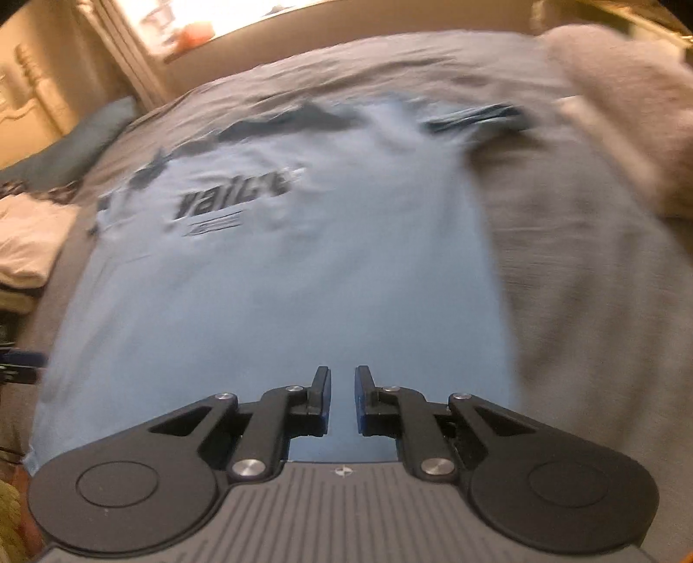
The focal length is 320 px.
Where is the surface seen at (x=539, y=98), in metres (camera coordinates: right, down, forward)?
(0.277, -0.290, 0.338)

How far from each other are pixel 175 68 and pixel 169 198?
1615 mm

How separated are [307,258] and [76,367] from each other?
305 mm

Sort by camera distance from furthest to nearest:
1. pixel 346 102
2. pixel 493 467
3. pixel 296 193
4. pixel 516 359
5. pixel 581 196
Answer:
pixel 346 102 > pixel 296 193 > pixel 581 196 > pixel 516 359 > pixel 493 467

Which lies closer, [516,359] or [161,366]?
[516,359]

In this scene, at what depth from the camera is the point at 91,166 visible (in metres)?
0.73

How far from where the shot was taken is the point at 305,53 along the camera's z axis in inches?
28.74

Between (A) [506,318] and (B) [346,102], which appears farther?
(B) [346,102]

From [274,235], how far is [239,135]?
0.25 m

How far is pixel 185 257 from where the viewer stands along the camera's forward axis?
11.94 inches

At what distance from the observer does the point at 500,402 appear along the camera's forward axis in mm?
162

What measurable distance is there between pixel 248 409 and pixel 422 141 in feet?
1.02

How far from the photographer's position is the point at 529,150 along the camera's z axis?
27.3cm

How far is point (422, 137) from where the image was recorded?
307 mm

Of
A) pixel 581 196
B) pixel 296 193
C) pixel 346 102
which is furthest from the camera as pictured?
pixel 346 102

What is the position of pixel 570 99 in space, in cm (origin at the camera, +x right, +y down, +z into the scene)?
(29.4, -26.3, 28.7)

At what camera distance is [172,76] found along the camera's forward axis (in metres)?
1.29

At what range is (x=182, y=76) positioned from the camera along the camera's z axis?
1.31 m

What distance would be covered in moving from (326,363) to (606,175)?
32.8 cm

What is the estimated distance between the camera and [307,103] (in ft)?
1.28

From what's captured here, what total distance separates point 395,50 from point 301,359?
0.72 meters

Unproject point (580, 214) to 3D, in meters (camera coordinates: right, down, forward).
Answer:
(0.199, -0.073, 0.216)

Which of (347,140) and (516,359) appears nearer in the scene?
(516,359)
